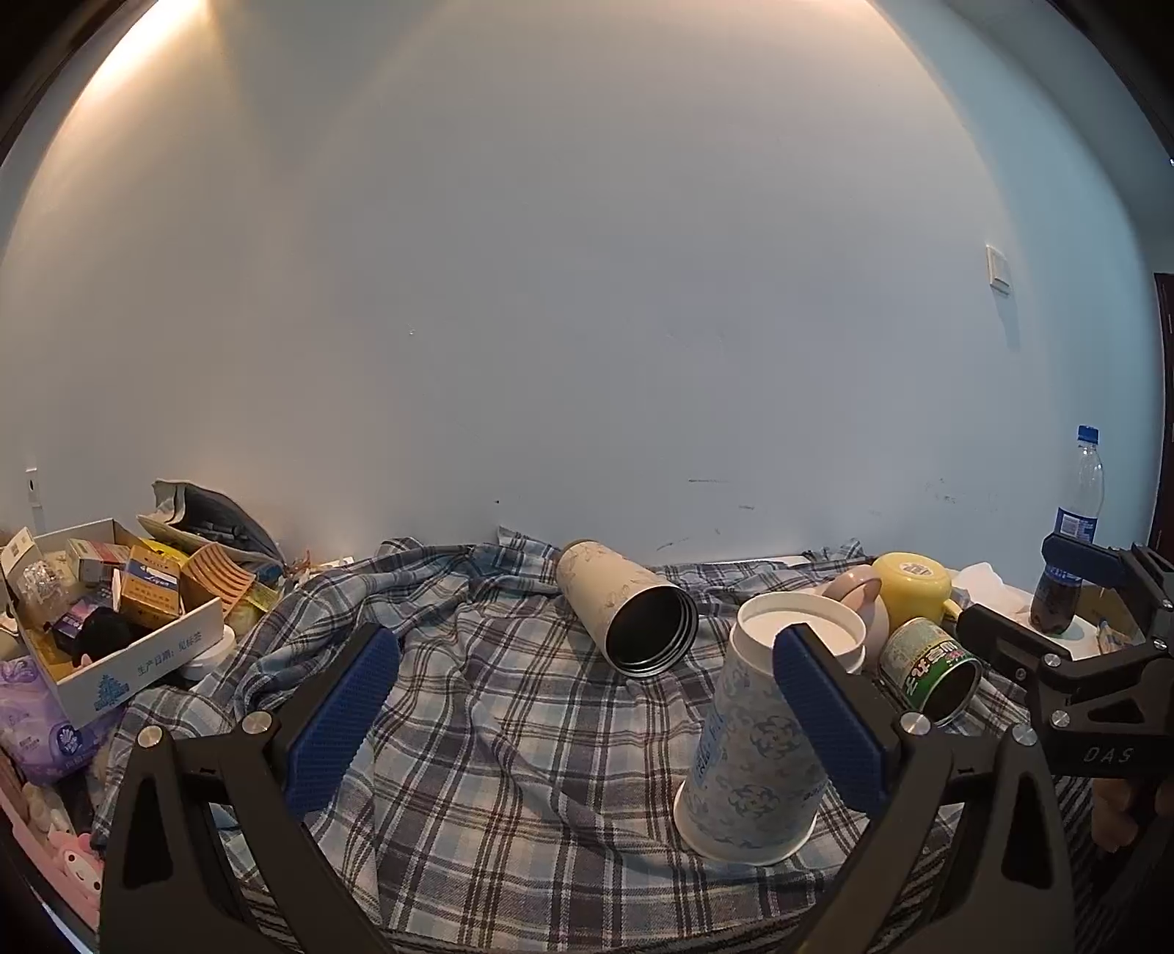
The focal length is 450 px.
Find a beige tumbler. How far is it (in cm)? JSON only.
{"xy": [642, 621], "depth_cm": 37.9}
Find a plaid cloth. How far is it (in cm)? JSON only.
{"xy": [499, 809], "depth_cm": 20.9}
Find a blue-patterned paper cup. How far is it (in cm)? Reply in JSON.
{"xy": [748, 803], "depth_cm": 15.3}
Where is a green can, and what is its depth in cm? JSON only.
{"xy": [927, 664], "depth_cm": 23.2}
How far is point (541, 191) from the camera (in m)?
0.44
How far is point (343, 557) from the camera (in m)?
0.52
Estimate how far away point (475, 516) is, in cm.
53.2
